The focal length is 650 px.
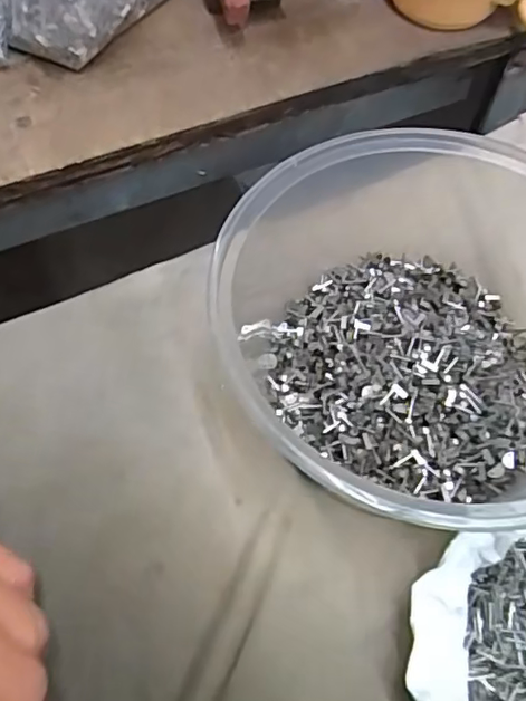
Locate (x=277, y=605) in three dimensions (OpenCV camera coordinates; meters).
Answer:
(0.005, 0.084, 0.224)

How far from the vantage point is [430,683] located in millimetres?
184

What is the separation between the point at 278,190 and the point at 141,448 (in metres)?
0.109

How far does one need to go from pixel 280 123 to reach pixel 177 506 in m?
0.190

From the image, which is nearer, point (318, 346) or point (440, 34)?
point (318, 346)

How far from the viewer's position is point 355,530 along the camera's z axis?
0.239 meters

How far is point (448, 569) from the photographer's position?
0.681 feet

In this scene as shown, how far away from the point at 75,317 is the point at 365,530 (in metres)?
0.150

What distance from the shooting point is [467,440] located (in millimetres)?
232

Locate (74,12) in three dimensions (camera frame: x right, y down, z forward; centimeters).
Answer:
(-8.9, -16.0, 29.4)

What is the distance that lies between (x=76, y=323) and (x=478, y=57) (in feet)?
0.805

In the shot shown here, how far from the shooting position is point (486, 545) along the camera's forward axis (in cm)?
21.4

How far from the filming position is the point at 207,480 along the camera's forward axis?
0.798 feet

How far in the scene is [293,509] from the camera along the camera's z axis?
0.778 feet

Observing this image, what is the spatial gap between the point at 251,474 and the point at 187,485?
0.94 inches

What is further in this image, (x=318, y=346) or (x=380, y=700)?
(x=318, y=346)

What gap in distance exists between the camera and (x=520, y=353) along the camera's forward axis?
254 mm

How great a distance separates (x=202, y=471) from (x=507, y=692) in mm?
120

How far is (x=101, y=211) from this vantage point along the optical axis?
1.130ft

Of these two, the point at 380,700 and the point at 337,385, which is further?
the point at 337,385

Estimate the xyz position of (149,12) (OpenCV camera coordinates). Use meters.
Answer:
(-0.061, -0.179, 0.331)

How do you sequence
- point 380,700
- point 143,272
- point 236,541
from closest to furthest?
point 380,700 → point 236,541 → point 143,272

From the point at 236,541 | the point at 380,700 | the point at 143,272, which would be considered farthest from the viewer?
the point at 143,272
